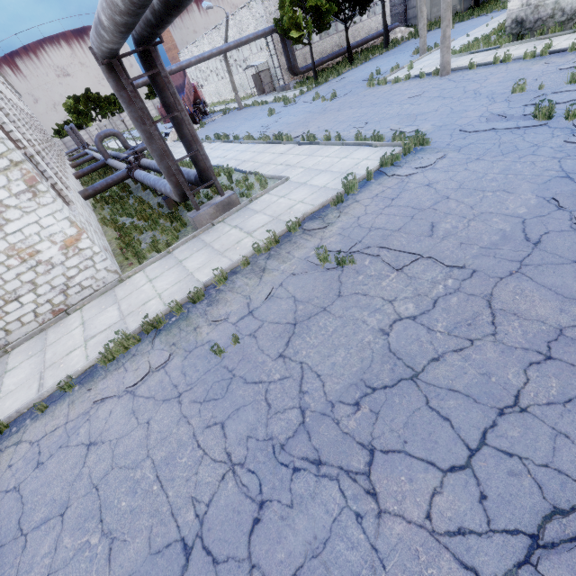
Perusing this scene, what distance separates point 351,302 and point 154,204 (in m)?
12.7

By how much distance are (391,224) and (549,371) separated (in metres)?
4.09

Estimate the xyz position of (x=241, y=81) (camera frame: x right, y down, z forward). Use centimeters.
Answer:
(-609, -2714, 3784)

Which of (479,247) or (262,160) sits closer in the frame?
(479,247)

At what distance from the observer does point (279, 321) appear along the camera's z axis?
543cm

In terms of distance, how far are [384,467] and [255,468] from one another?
158cm

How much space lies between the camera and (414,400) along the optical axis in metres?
3.63

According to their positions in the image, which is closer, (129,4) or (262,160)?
(129,4)

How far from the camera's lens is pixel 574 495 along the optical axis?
8.55ft

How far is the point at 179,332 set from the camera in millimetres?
6148

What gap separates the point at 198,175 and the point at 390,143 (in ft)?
22.0

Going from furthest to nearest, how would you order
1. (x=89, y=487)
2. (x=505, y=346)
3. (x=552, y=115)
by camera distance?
(x=552, y=115), (x=89, y=487), (x=505, y=346)

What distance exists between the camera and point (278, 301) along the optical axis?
588cm

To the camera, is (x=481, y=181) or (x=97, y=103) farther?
(x=97, y=103)

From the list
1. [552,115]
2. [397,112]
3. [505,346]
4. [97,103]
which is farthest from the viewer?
[97,103]

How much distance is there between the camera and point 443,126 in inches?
391

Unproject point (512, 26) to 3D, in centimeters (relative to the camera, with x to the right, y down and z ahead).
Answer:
(1173, -1366, 1505)

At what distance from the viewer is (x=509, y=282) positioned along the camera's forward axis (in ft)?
14.7

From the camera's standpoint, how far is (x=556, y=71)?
10.1 metres

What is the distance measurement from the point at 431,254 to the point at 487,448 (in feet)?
11.1

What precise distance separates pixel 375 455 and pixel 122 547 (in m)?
3.22

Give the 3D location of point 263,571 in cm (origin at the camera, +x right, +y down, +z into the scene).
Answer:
(-25, 285, 289)

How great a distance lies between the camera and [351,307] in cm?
513
